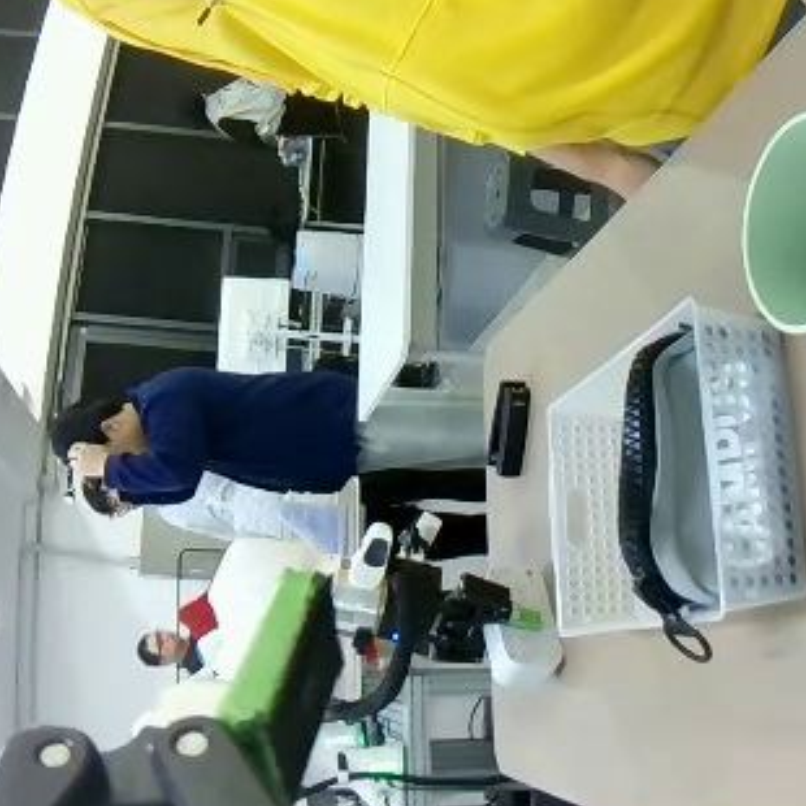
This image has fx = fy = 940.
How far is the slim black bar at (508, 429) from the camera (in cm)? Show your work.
Physical span ≈ 12.3 cm
Endpoints: (503, 477), (515, 382)
Span in pixels = √((515 - 503)² + (477 - 382)²) = 96 px
Depth = focal length × physical span / span in pixels = 940 × 12.3 / 96 = 120.4 cm
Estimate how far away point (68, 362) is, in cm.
536.2
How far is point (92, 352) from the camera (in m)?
5.409
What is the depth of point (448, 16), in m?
0.717
